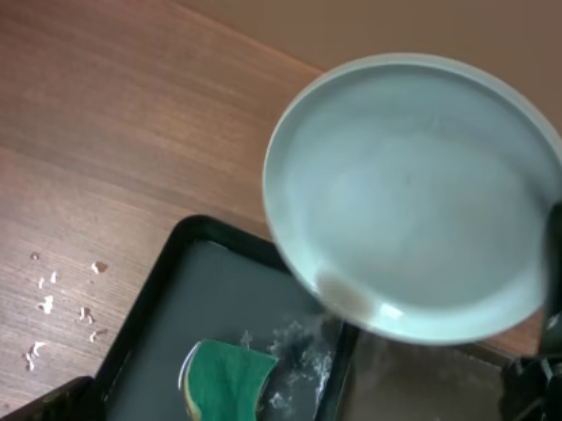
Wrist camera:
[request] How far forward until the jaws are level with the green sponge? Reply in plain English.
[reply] Close to 20.7 cm.
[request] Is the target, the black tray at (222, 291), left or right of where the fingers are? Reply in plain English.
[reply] For the black tray, it's left.
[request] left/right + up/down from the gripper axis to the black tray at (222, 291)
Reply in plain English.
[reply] Go 9.5 cm left and 14.9 cm down.
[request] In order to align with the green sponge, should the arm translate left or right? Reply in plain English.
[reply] Left.
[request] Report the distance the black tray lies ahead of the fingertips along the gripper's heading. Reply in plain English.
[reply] Around 27.9 cm forward.
